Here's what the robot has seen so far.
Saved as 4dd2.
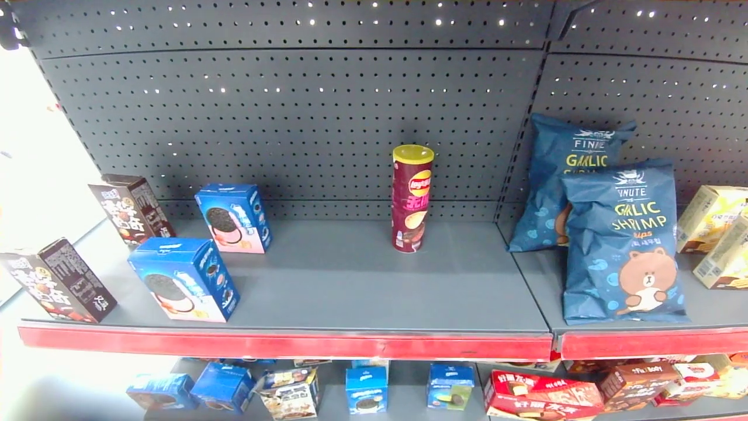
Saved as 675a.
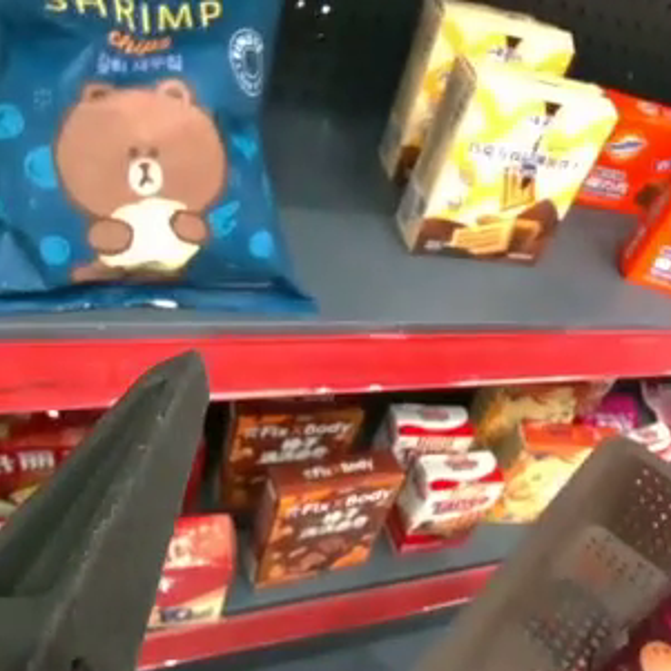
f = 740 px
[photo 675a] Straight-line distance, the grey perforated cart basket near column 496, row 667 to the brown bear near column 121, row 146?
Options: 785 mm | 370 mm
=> 370 mm
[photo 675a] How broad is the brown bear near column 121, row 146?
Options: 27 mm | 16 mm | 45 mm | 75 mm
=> 75 mm
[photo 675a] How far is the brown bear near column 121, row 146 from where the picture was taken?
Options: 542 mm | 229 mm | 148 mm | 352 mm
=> 352 mm
